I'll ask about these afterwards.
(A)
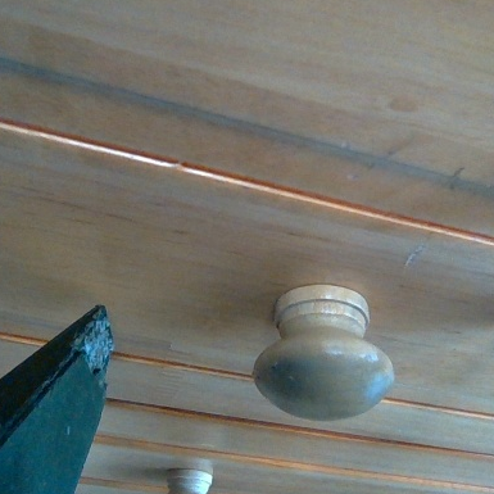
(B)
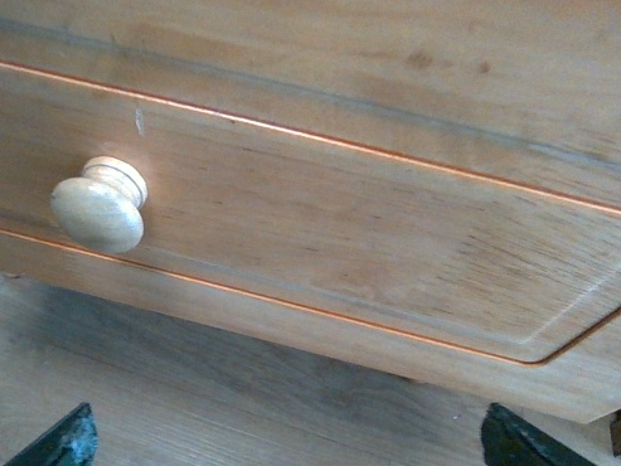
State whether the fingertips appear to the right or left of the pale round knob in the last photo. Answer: Right.
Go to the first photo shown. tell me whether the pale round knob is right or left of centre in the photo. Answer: Right.
